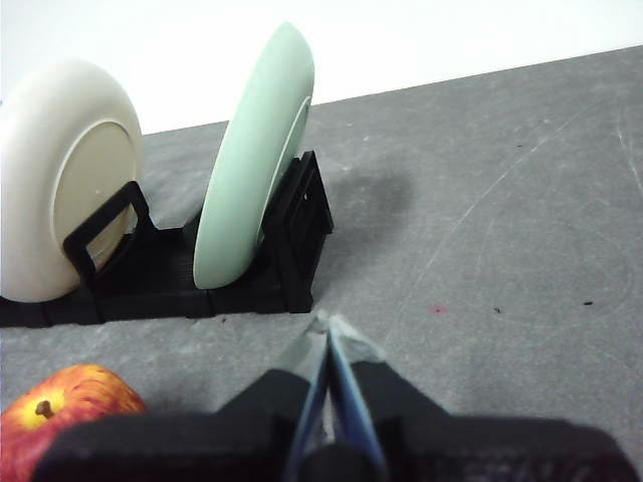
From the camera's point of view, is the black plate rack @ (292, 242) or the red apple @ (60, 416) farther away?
My answer is the black plate rack.

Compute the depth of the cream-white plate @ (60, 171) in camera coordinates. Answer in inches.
12.3 in.

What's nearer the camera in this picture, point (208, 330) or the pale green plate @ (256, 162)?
Going with the pale green plate @ (256, 162).

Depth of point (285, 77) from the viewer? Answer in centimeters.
Looks like 26.6 cm.

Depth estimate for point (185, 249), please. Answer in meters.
The depth is 0.440 m.

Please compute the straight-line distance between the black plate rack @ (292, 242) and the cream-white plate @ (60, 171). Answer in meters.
approx 0.167 m

